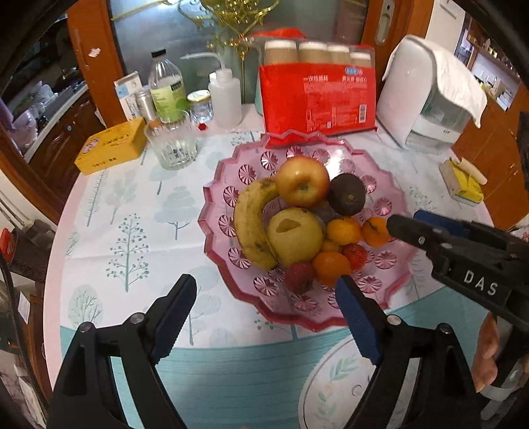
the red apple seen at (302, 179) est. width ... 6 cm
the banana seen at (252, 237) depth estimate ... 22 cm
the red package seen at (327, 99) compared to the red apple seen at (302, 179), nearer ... The red apple
